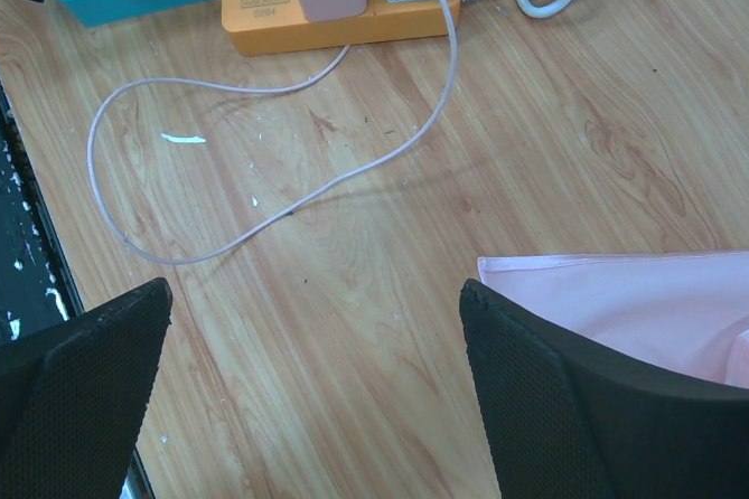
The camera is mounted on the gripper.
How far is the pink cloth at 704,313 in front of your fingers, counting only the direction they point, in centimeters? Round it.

6 centimeters.

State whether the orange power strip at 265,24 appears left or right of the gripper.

Left.

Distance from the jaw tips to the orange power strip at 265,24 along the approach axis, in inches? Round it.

9 inches.

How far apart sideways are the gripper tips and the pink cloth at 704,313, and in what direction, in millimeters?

Right 226 millimeters.

